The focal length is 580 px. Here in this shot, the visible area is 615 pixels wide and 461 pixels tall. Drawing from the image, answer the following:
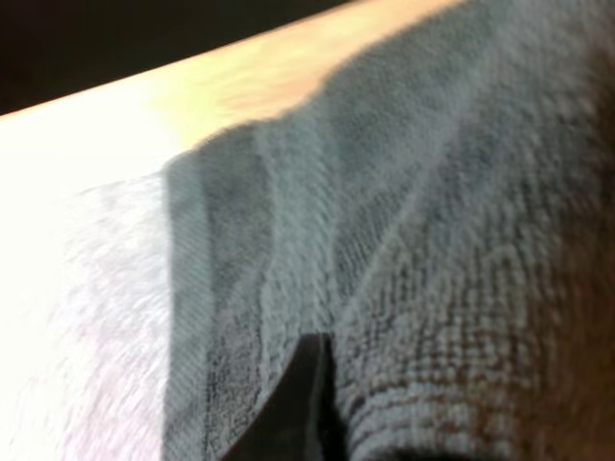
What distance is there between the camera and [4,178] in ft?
0.971

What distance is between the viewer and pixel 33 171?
29.2 cm

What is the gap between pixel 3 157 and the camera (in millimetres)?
301

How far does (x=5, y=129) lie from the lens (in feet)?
1.013

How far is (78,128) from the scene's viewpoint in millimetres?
294

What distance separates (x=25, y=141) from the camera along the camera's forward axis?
0.301 m
